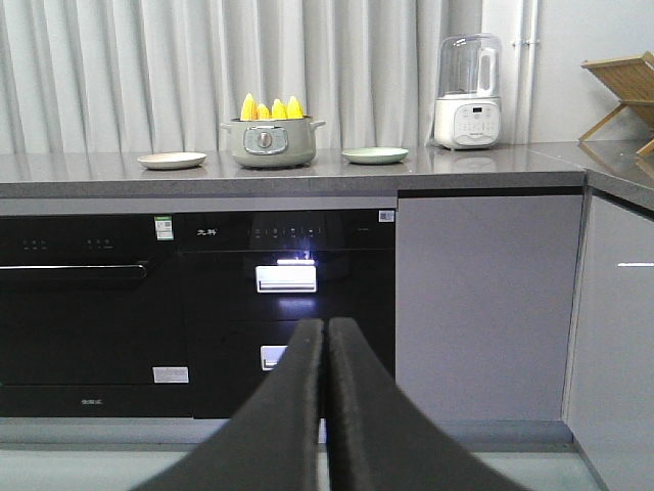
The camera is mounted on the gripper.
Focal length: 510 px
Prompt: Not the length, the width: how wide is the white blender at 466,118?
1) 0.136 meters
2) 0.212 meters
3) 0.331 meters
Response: 2)

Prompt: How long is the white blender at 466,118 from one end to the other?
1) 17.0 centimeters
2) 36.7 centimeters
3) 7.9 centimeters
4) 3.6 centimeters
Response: 2)

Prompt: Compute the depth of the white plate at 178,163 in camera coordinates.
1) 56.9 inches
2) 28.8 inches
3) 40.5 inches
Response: 1)

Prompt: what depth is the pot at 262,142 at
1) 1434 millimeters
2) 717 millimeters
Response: 1)

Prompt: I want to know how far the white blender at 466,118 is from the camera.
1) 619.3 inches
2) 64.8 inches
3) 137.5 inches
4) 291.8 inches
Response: 2)

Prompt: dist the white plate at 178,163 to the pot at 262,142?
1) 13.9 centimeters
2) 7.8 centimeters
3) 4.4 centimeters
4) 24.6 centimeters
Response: 4)

